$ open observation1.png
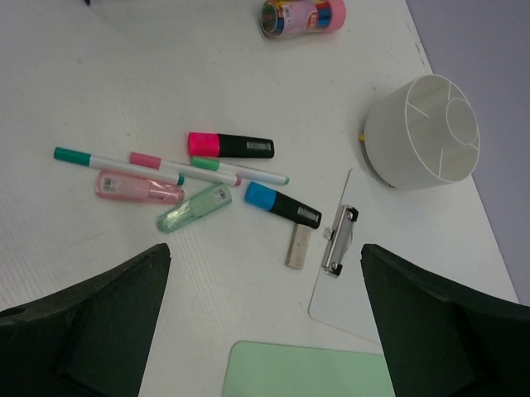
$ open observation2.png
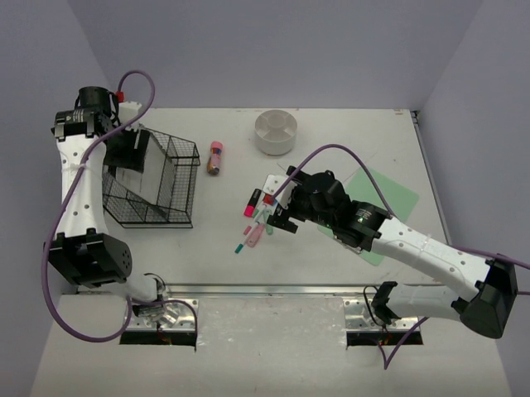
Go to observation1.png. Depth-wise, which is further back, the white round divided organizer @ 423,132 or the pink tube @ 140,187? The white round divided organizer is further.
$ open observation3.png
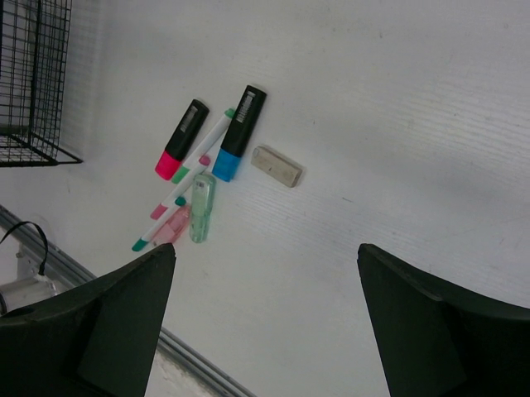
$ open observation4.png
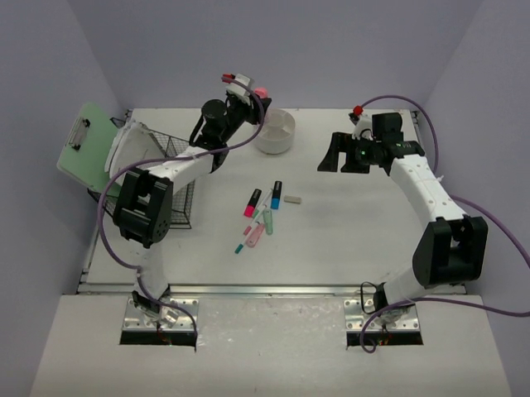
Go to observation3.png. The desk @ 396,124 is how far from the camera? The desk @ 396,124 sits about 0.281 meters away.
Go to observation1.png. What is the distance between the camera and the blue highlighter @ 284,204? About 0.392 meters.
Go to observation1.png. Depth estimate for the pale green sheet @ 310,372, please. Around 0.391 meters.
